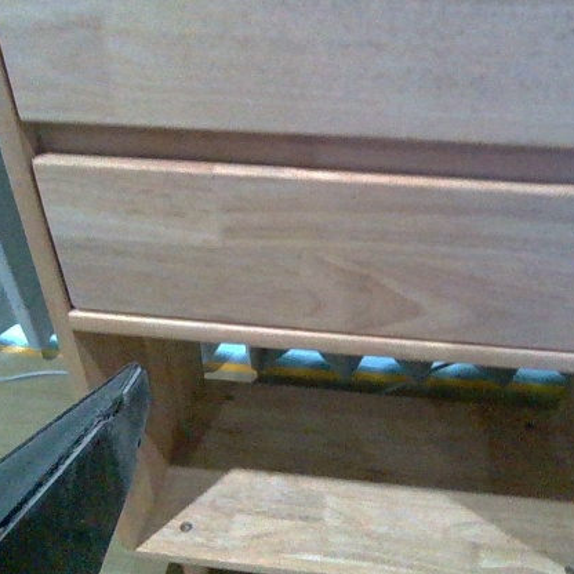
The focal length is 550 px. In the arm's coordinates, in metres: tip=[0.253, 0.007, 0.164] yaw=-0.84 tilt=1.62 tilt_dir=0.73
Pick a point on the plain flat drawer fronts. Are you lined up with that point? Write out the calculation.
Plain flat drawer fronts: at (399, 265)
Where the gripper would land if lowered vertically: below the picture
Error right in the picture ≈ 0.054 m
Error up in the picture ≈ 0.275 m
Picture right, in the arm's axes = (cos(yaw), sin(yaw)) = (cos(-0.84), sin(-0.84)) = (0.667, -0.745)
Picture up, in the arm's axes = (-sin(yaw), cos(yaw)) = (0.745, 0.667)
Move = error right × picture right + error up × picture up = 0.054 × (0.667, -0.745) + 0.275 × (0.745, 0.667) = (0.241, 0.143) m
Goal = tip + move = (0.253, 0.007) + (0.241, 0.143) = (0.494, 0.150) m
Length of the move = √(0.241² + 0.143²) = 0.280 m
Lined up (within 0.02 m)? 0.280 ≥ 0.02, so no
